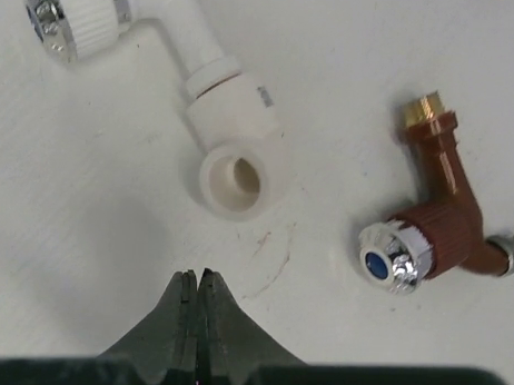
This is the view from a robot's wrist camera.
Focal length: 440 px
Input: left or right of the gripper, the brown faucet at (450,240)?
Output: right
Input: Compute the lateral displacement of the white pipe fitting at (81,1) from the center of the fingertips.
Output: left 4.8 cm
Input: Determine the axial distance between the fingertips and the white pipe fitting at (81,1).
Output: 10.2 cm
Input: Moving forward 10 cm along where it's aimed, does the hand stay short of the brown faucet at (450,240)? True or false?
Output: false
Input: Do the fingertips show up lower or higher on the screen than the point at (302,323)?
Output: higher
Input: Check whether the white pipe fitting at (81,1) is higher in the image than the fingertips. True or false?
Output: true
